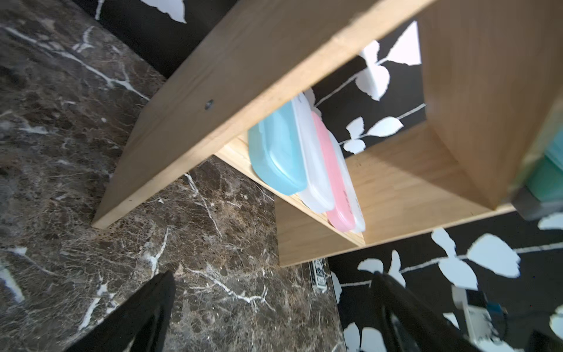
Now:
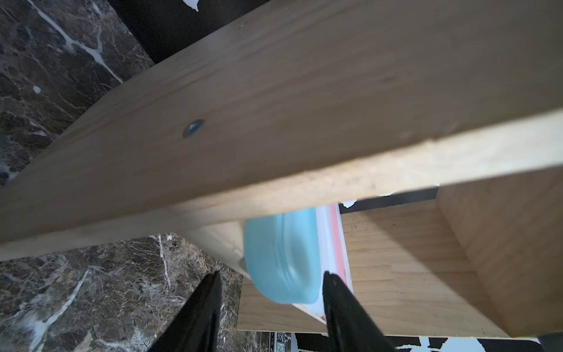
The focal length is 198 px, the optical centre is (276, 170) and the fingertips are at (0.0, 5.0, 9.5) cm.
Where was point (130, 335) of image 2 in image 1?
[204, 266]
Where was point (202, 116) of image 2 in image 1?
[211, 97]
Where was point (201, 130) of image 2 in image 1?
[213, 103]
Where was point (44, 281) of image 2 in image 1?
[147, 234]
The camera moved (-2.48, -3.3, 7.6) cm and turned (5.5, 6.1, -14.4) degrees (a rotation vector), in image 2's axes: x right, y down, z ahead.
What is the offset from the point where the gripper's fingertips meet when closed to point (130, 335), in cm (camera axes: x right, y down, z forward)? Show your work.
Match in image 1: (204, 266)
Lens distortion: small
Without the rotation = (204, 266) rotated by (-5.5, -6.1, 14.4) degrees = (148, 270)
Parallax in y = 270 - 335 = -65 px
Pixels from centre = 270 - 170 = 100 px
Depth = (focal length * move down - pixels from centre * move ahead) / parallax = (198 * (-3.3) - 100 * 7.6) / (-65) = (-653.4 - 760) / (-65) = -1413.4 / (-65) = 21.7 cm
Right of the camera ~ -16.1 cm
Down from the camera ~ 17.0 cm
From the fingertips = (right, down, depth) - fingertips = (-16.1, 17.0, 21.7) - (0.0, 5.0, 9.5) = (-16.1, 12.0, 12.2) cm
Between the fingers? no
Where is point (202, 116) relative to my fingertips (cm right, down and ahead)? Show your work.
Match in image 1: (211, 97)
Lens distortion: small, but non-square pixels can throw off triangulation
Depth ~ 8.4 cm
Right of the camera = (x - centre x) * depth / focal length = (202 - 276) * 8.4 / 198 = -3.1 cm
Down from the camera = (y - centre y) * depth / focal length = (116 - 170) * 8.4 / 198 = -2.3 cm
From the fingertips = (right, down, depth) - fingertips = (-3.1, -2.3, 8.4) - (0.0, 5.0, 9.5) = (-3.1, -7.3, -1.1) cm
Between the fingers? no
